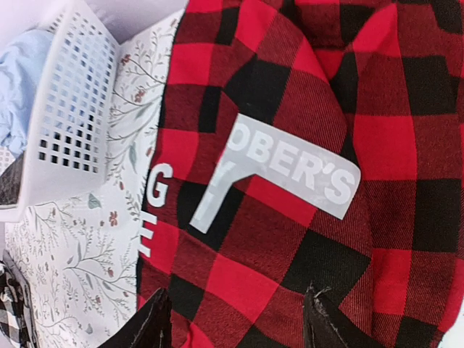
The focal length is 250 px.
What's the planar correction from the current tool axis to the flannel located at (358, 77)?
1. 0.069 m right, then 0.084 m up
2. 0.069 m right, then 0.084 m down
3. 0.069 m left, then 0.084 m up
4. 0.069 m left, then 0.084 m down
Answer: 1
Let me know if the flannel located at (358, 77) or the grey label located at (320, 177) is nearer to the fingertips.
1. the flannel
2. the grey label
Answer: 2
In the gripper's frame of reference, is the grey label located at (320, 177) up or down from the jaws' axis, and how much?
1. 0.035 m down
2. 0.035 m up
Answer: 2
